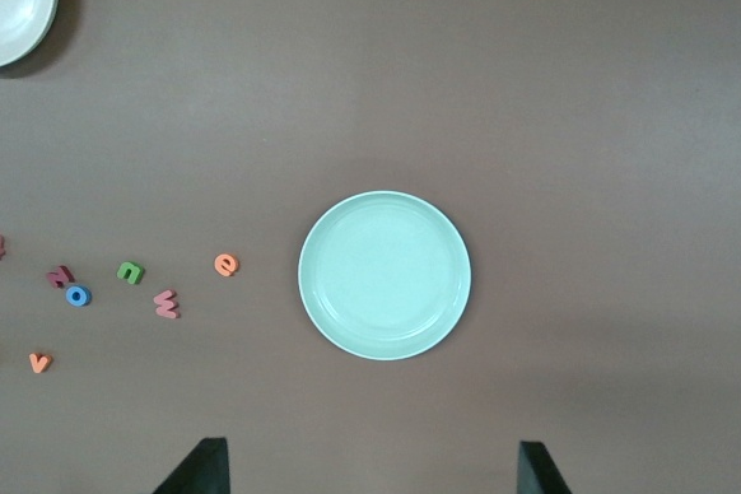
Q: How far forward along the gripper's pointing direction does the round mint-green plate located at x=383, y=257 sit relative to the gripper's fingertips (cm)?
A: 42.6
